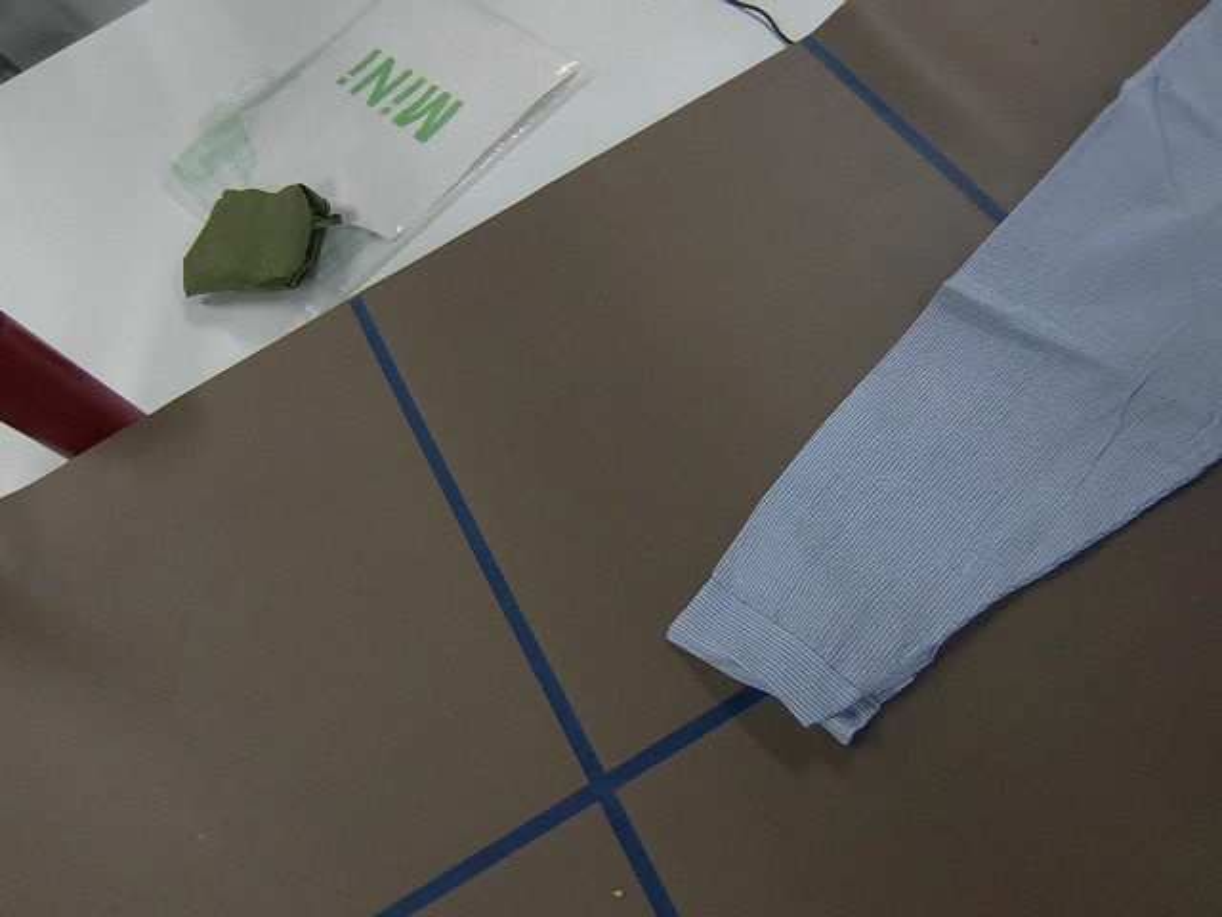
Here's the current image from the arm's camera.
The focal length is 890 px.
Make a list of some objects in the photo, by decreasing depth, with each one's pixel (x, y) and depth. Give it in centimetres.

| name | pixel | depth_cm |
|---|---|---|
| clear plastic bag | [400, 111] | 89.4 |
| green folded cloth | [252, 239] | 80.3 |
| dark red tube | [44, 396] | 63.1 |
| blue striped shirt | [1066, 379] | 52.7 |

